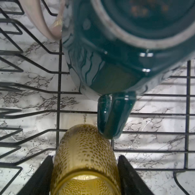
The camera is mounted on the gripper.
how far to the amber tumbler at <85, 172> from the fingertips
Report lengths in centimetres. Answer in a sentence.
The distance separating the amber tumbler at <85, 172> from the fingertips is 2.3 centimetres.
